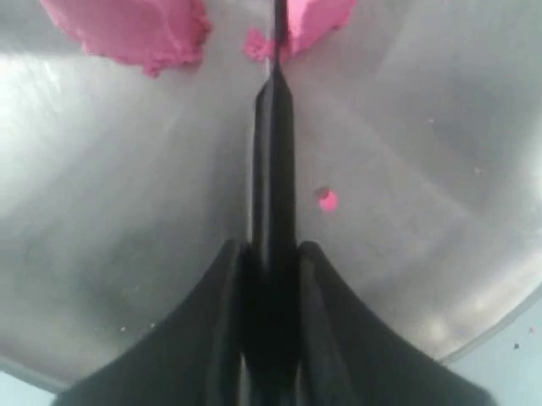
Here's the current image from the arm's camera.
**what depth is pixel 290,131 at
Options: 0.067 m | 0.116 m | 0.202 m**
0.116 m

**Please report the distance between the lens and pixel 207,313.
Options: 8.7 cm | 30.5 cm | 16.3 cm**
8.7 cm

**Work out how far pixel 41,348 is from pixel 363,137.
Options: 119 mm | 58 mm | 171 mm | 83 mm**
119 mm

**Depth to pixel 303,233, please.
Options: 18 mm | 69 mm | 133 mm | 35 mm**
133 mm

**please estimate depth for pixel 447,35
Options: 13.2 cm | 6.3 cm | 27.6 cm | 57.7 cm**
13.2 cm

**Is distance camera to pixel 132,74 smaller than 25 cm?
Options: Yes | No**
Yes

